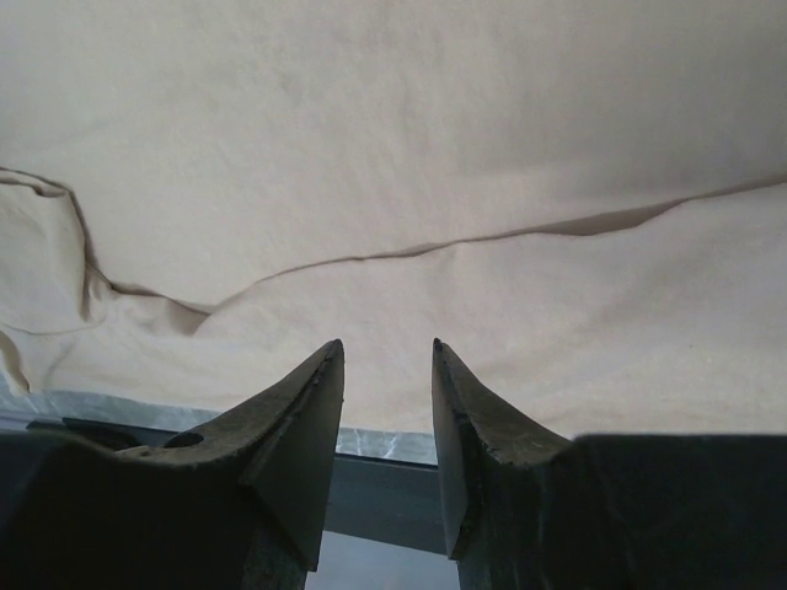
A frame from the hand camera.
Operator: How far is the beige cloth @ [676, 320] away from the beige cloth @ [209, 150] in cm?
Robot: approx. 21.7 cm
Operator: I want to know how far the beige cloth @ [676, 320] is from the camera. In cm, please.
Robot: approx. 19.3 cm
